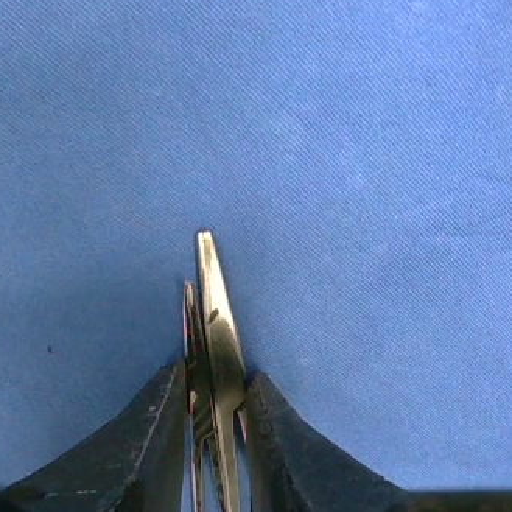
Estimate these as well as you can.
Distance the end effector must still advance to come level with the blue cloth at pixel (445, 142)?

27 mm

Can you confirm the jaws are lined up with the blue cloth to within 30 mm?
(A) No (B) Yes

(A)

